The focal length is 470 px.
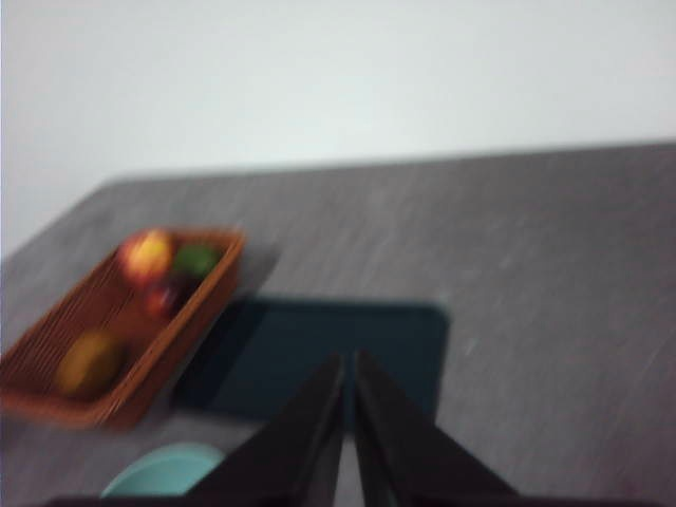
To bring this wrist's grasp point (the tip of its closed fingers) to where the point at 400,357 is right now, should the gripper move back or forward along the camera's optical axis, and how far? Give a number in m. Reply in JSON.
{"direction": "forward", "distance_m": 0.343}

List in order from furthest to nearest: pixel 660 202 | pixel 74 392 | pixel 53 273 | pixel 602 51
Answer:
pixel 53 273, pixel 602 51, pixel 660 202, pixel 74 392

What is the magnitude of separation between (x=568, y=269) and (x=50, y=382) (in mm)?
588

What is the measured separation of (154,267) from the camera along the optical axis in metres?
0.597

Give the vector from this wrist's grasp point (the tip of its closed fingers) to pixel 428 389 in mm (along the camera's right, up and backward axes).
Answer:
(73, -94, -307)

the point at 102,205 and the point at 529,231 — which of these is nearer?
the point at 529,231

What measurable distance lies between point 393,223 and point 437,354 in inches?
9.41

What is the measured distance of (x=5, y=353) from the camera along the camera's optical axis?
50.9 centimetres

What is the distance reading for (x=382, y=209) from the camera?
0.685 metres

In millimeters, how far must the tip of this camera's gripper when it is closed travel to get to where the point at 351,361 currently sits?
362

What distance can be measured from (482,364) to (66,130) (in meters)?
0.934

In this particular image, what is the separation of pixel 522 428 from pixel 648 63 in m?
0.504

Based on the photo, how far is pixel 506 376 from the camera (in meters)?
0.428

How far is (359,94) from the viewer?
743 millimetres

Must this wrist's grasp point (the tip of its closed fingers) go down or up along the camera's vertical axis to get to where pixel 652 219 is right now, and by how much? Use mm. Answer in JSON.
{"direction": "up", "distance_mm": 67}

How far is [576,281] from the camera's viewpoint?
0.497 metres

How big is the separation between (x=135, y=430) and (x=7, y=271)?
0.496 meters

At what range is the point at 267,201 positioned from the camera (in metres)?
0.784

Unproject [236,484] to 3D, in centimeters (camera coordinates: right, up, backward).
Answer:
(-1.6, -3.3, -6.9)

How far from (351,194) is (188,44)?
1.183ft

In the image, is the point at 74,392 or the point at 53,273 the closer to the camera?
the point at 74,392

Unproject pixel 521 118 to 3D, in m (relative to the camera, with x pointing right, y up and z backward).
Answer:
(0.254, 0.194, -0.695)

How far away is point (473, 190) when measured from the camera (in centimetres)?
67.0

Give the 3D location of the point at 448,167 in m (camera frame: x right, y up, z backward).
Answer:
(0.158, 0.131, -0.737)

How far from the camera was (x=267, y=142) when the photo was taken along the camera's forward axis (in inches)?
33.32

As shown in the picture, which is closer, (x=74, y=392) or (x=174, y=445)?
(x=174, y=445)

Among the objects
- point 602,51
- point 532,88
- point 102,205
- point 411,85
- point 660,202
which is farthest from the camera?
point 102,205
